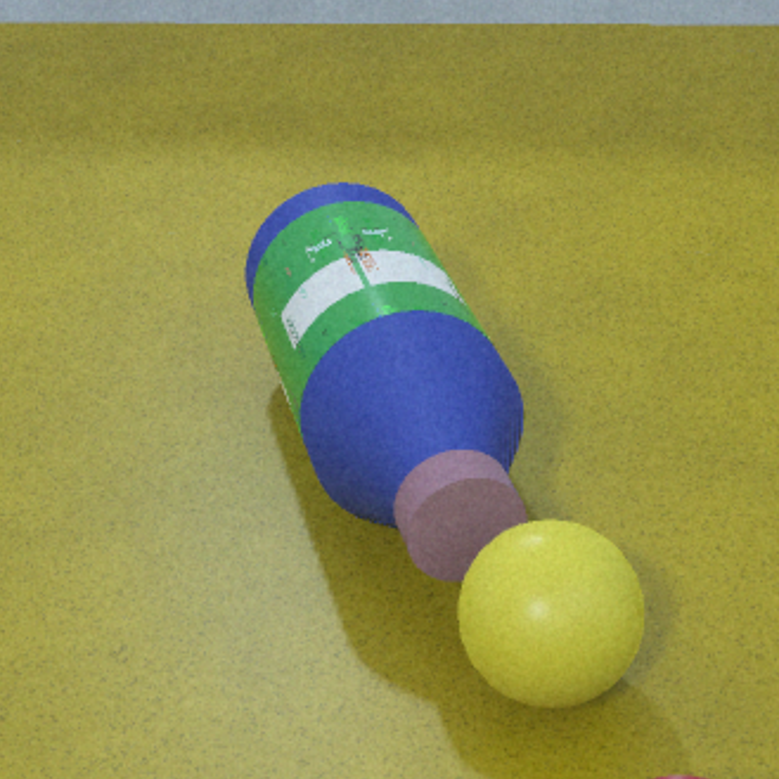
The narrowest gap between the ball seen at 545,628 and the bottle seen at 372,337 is 0.006 meters.
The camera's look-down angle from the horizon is 31 deg.
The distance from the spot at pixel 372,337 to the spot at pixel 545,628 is 0.101 meters.
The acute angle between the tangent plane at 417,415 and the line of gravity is 59 deg.
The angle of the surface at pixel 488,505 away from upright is 0 deg.
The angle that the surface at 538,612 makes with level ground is 50 deg.
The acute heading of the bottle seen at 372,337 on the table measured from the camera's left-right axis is 76 deg.
